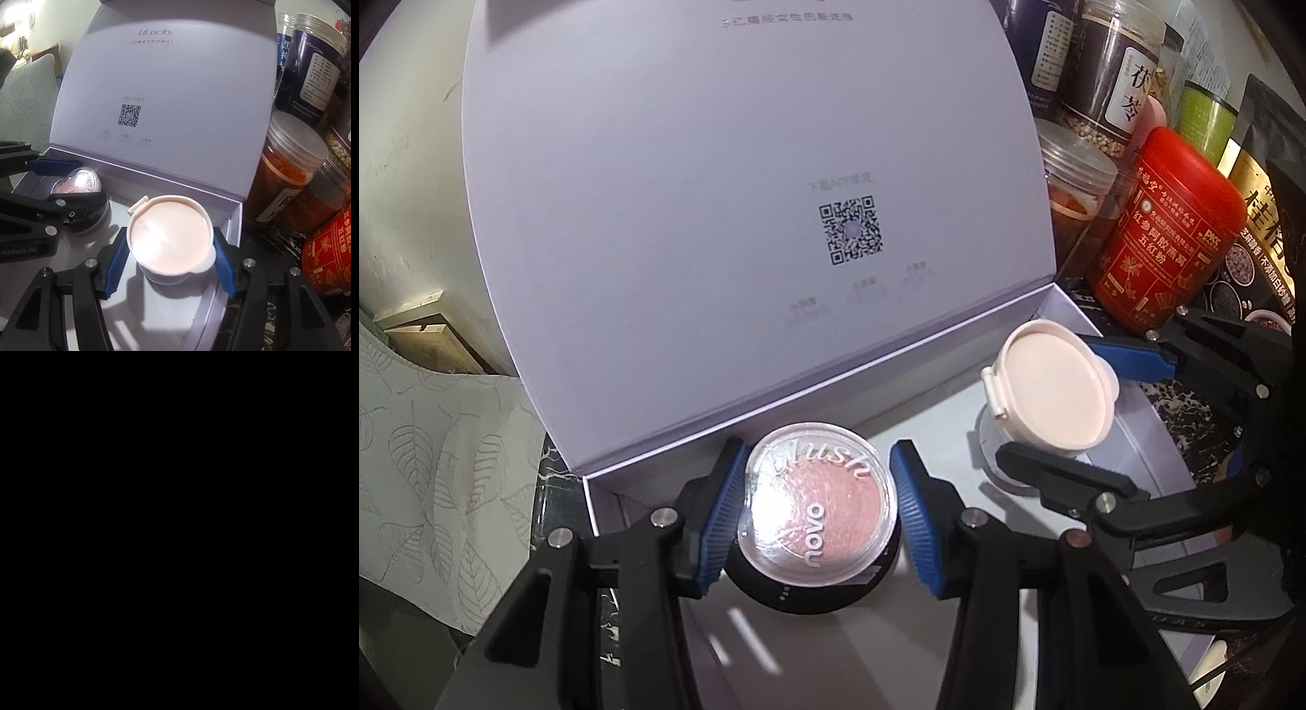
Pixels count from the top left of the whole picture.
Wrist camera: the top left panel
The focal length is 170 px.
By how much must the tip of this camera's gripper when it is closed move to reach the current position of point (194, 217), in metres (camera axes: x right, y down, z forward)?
(0.017, -0.016, -0.014)

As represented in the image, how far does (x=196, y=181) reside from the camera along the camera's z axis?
0.129 meters

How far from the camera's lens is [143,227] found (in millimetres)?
106

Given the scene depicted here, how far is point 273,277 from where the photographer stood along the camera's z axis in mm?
62

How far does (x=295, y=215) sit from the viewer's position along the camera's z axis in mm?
142

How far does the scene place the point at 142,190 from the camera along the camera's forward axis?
15.4 cm

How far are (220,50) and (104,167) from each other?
148 millimetres

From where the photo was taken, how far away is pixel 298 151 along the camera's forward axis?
0.093 meters

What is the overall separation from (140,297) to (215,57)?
0.213 metres

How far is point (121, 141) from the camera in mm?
136

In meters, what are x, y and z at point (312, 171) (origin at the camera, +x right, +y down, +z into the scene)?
(0.108, -0.005, 0.098)

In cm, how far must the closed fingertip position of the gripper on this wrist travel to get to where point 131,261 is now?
5.3

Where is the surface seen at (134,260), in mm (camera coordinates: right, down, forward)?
(-39, 80, 139)

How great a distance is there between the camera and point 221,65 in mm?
107

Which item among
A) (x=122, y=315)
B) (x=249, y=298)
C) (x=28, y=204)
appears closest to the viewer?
(x=249, y=298)

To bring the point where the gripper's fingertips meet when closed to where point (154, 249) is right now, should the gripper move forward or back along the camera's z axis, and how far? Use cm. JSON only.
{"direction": "back", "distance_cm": 3.0}

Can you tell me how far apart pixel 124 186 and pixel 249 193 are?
0.118 metres

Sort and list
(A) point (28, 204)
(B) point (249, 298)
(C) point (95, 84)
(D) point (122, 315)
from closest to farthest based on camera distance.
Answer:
(B) point (249, 298) → (A) point (28, 204) → (D) point (122, 315) → (C) point (95, 84)

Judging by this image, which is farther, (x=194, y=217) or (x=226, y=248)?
(x=194, y=217)

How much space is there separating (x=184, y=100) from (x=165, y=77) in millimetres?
27

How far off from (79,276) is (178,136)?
112 mm

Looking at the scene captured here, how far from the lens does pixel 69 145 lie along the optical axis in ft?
0.493

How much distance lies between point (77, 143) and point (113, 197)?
0.073 meters

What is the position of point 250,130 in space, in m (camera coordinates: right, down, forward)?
(0.057, -0.034, 0.112)

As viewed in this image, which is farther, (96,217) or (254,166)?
(96,217)

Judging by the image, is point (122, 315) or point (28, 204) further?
point (122, 315)

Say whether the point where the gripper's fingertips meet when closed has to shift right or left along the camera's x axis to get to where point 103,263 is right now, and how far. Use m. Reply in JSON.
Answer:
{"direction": "left", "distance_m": 0.033}
